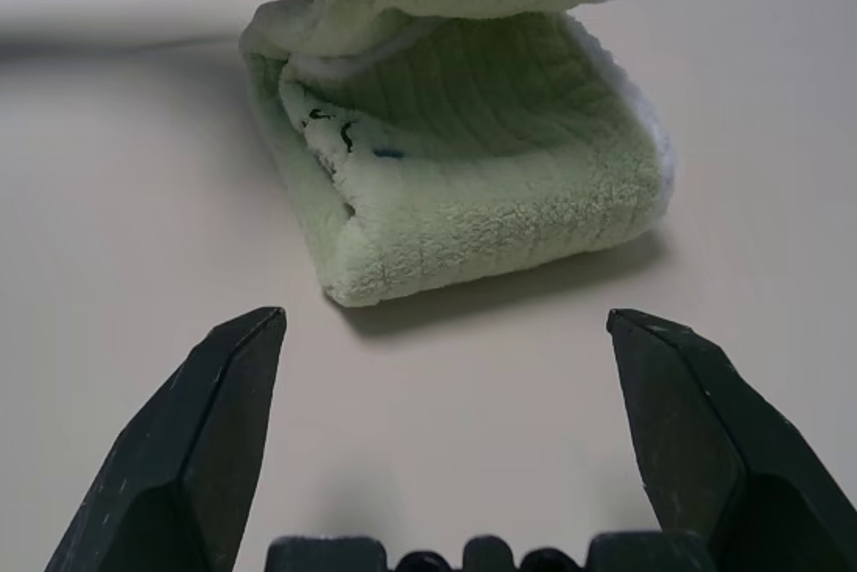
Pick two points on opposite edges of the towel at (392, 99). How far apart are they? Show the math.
Actual size ≈ 14.2 cm
Opposite edges: (261, 120), (618, 64)
Size in pixels = √((618 - 261)² + (120 - 64)²) = 361 px
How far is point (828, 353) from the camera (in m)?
0.207
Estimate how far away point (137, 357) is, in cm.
18.6
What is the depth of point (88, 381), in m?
0.179
